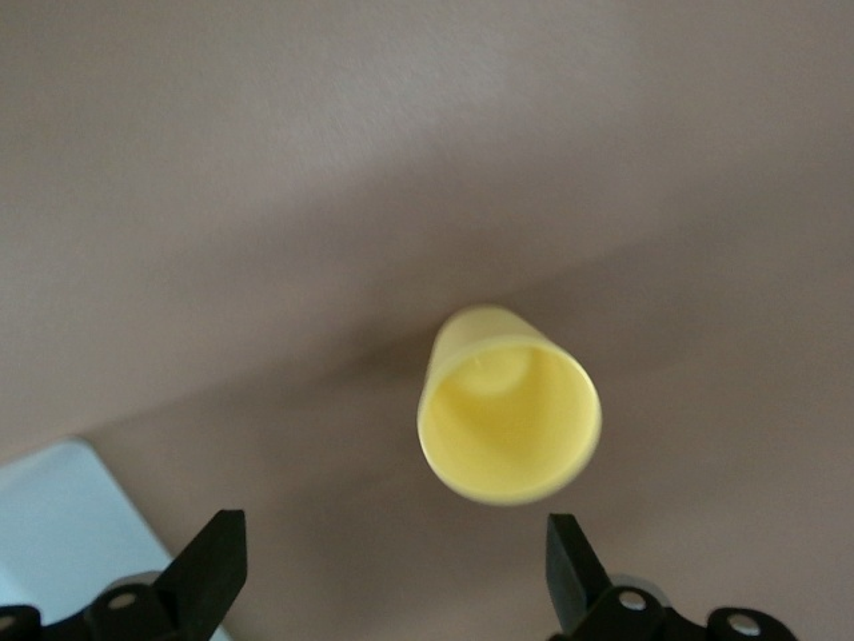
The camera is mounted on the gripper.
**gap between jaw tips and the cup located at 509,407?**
About 139 millimetres straight-line.

